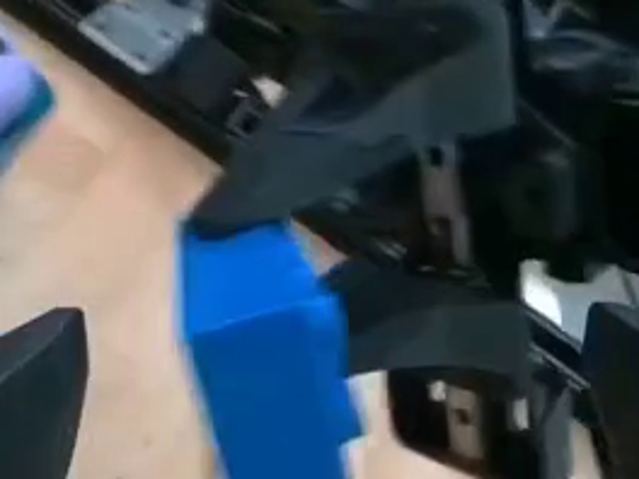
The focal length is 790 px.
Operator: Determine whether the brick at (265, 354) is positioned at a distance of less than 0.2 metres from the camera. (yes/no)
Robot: yes
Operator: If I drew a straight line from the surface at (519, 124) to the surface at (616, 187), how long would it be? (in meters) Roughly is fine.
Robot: 0.03
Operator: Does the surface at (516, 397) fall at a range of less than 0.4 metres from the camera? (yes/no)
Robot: yes
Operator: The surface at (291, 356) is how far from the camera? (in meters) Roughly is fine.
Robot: 0.12
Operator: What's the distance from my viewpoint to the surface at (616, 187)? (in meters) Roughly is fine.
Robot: 0.20
